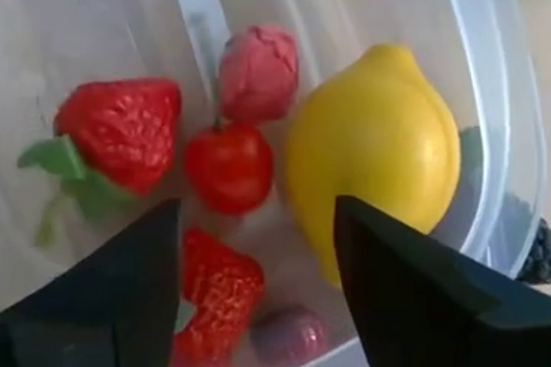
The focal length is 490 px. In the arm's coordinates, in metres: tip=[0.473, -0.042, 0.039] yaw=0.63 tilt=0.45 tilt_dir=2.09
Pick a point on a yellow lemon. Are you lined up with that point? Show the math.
Yellow lemon: pixel (368, 155)
Going straight down, the gripper lands at: (254, 212)
Error right in the picture: about 0.023 m
Error up in the picture: about 0.014 m
Picture right, in the arm's axes = (cos(yaw), sin(yaw)) = (cos(0.63), sin(0.63)) = (0.808, 0.589)
Picture up, in the arm's axes = (-sin(yaw), cos(yaw)) = (-0.589, 0.808)
Move = error right * picture right + error up * picture up = 0.023 * (0.808, 0.589) + 0.014 * (-0.589, 0.808) = (0.010, 0.025) m
New position = tip + move = (0.473, -0.042) + (0.010, 0.025) = (0.483, -0.017) m
Length of the move = sqrt(0.010^2 + 0.025^2) = 0.027 m
Lined up (within 0.02 m)? 0.027 >= 0.02, so no
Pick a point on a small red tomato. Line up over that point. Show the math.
Small red tomato: pixel (229, 167)
Going straight down, the gripper lands at: (254, 212)
Error right in the picture: about -0.006 m
Error up in the picture: about 0.012 m
Picture right, in the arm's axes = (cos(yaw), sin(yaw)) = (cos(0.63), sin(0.63)) = (0.808, 0.589)
Picture up, in the arm's axes = (-sin(yaw), cos(yaw)) = (-0.589, 0.808)
Move = error right * picture right + error up * picture up = -0.006 * (0.808, 0.589) + 0.012 * (-0.589, 0.808) = (-0.012, 0.006) m
New position = tip + move = (0.473, -0.042) + (-0.012, 0.006) = (0.461, -0.036) m
Length of the move = sqrt((-0.012)^2 + 0.006^2) = 0.013 m
Lined up before moving (within 0.02 m)? 0.013 < 0.02, so yes
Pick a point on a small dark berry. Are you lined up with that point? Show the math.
Small dark berry: pixel (542, 254)
Going straight down, the gripper lands at: (254, 212)
Error right in the picture: about 0.086 m
Error up in the picture: about -0.013 m
Picture right, in the arm's axes = (cos(yaw), sin(yaw)) = (cos(0.63), sin(0.63)) = (0.808, 0.589)
Picture up, in the arm's axes = (-sin(yaw), cos(yaw)) = (-0.589, 0.808)
Move = error right * picture right + error up * picture up = 0.086 * (0.808, 0.589) + (-0.013) * (-0.589, 0.808) = (0.077, 0.040) m
New position = tip + move = (0.473, -0.042) + (0.077, 0.040) = (0.550, -0.002) m
Length of the move = sqrt(0.077^2 + 0.040^2) = 0.087 m
Lined up (within 0.02 m)? 0.087 >= 0.02, so no
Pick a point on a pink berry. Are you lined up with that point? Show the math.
Pink berry: pixel (258, 72)
Going straight down, the gripper lands at: (254, 212)
Error right in the picture: about 0.001 m
Error up in the picture: about 0.037 m
Picture right, in the arm's axes = (cos(yaw), sin(yaw)) = (cos(0.63), sin(0.63)) = (0.808, 0.589)
Picture up, in the arm's axes = (-sin(yaw), cos(yaw)) = (-0.589, 0.808)
Move = error right * picture right + error up * picture up = 0.001 * (0.808, 0.589) + 0.037 * (-0.589, 0.808) = (-0.021, 0.030) m
New position = tip + move = (0.473, -0.042) + (-0.021, 0.030) = (0.452, -0.012) m
Length of the move = sqrt((-0.021)^2 + 0.030^2) = 0.037 m
Lined up (within 0.02 m)? 0.037 >= 0.02, so no
